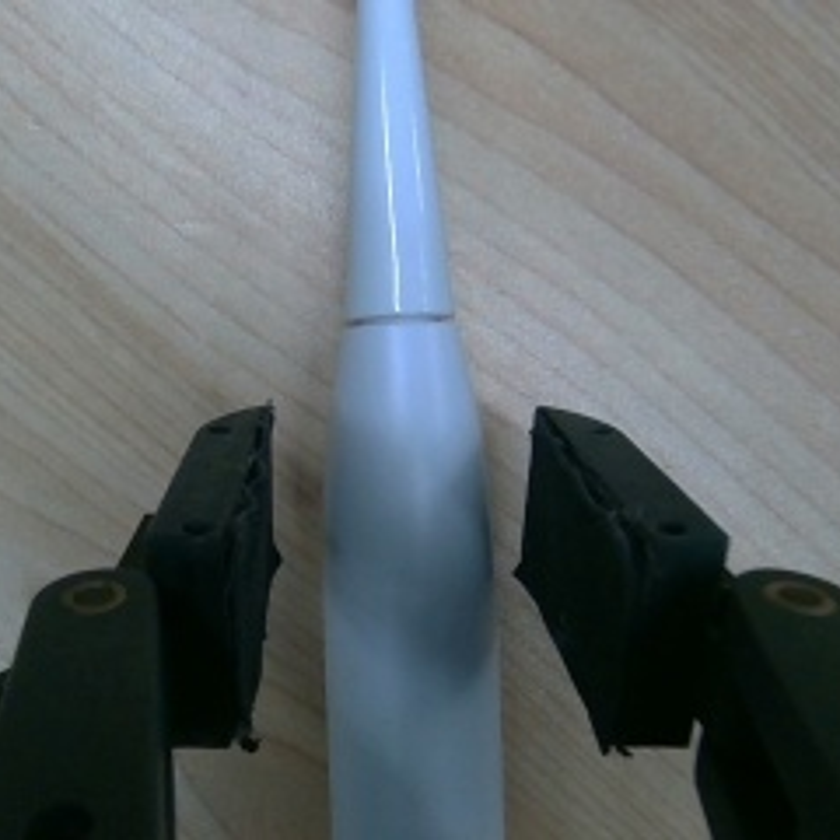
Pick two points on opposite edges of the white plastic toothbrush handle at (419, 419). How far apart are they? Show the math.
Actual size ~ 1.7 cm
Edges: (332, 423), (476, 418)
Size in pixels = sqrt((476 - 332)**2 + (423 - 418)**2) = 144 px
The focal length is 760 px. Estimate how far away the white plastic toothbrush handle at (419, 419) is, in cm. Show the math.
Depth = focal length * actual size / size in pixels = 760 * 1.7 / 144 = 9.0 cm
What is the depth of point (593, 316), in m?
0.12
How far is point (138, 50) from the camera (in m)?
0.12
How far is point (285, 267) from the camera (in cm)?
12.0
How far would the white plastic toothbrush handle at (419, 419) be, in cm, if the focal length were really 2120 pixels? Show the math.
Depth = focal length * actual size / size in pixels = 2120 * 1.7 / 144 = 25.0 cm
